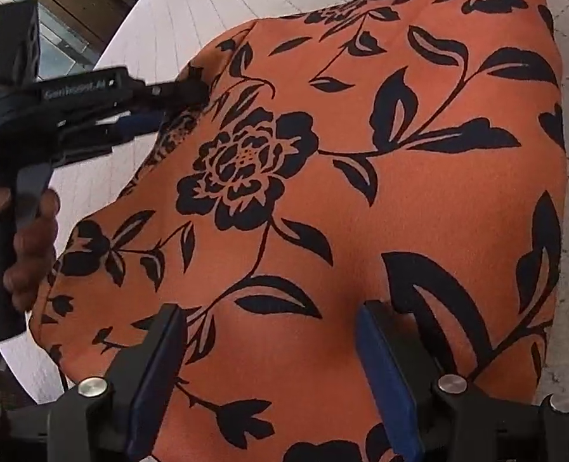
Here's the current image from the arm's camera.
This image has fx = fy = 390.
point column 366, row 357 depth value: 10 centimeters
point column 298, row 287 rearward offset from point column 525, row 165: 3 centimeters
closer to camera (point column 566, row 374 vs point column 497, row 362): point column 497, row 362
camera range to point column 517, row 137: 10 centimeters
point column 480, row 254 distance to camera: 10 centimeters
